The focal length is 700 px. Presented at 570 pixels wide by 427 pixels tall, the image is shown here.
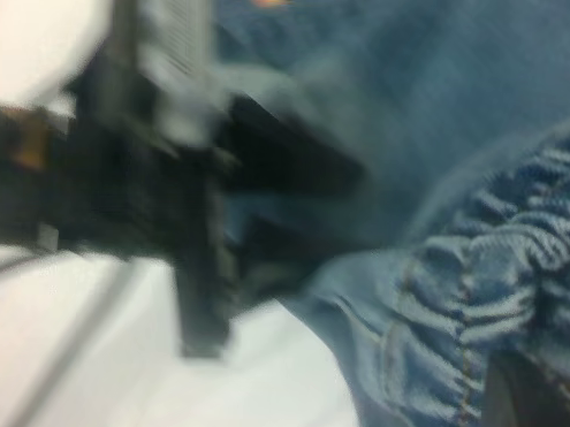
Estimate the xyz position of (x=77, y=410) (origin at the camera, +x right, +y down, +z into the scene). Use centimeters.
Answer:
(-14.3, 13.6, 48.9)

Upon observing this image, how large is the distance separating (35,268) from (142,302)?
0.532ft

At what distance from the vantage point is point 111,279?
49.6 centimetres

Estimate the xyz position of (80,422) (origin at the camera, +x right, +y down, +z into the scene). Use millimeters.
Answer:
(-139, 143, 483)

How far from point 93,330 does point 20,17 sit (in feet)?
1.290

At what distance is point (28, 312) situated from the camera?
1.875 ft

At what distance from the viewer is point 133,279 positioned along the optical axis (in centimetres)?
47.8

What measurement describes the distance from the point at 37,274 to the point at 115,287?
119 mm

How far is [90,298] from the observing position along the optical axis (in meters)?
0.510

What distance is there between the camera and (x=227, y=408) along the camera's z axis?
0.385 meters

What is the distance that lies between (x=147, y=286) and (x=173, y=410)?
8.6cm

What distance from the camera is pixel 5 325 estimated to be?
595 mm

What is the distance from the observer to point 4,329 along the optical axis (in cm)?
59.5

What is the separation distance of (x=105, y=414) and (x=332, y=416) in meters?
0.197

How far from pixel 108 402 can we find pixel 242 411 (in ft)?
0.429

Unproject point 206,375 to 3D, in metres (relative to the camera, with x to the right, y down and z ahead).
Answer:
(-0.045, 0.093, 0.402)

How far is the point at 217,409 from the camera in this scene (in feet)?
1.280

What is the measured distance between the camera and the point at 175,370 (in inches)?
16.69
